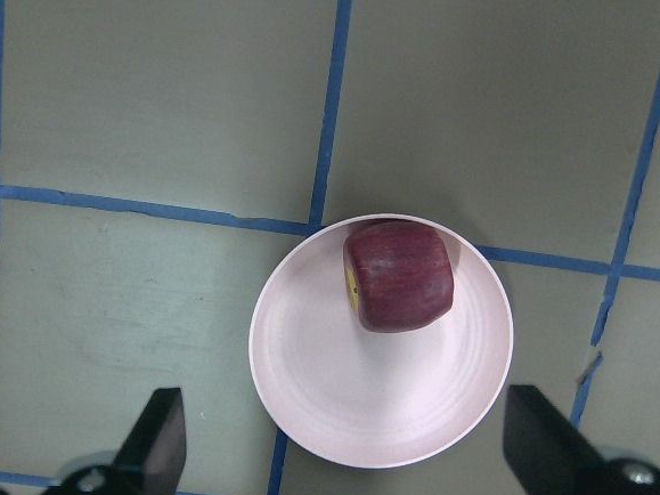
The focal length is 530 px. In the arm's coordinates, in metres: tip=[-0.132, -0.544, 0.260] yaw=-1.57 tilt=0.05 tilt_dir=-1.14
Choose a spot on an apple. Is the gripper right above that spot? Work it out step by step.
Apple: pixel (400, 284)
Spot straight below the gripper: (312, 263)
Gap right in the picture ≈ 0.053 m
Gap up in the picture ≈ -0.004 m
Picture right, in the arm's axes = (cos(yaw), sin(yaw)) = (cos(-1.57), sin(-1.57)) = (0.001, -1.000)
Picture up, in the arm's axes = (-sin(yaw), cos(yaw)) = (1.000, 0.001)
Move = gap right × picture right + gap up × picture up = 0.053 × (0.001, -1.000) + (-0.004) × (1.000, 0.001) = (-0.004, -0.053) m
New position = tip + move = (-0.132, -0.544) + (-0.004, -0.053) = (-0.136, -0.597) m
Distance to move = √((-0.004)² + (-0.053)²) = 0.053 m
Lined up (within 0.02 m)? 0.053 ≥ 0.02, so no
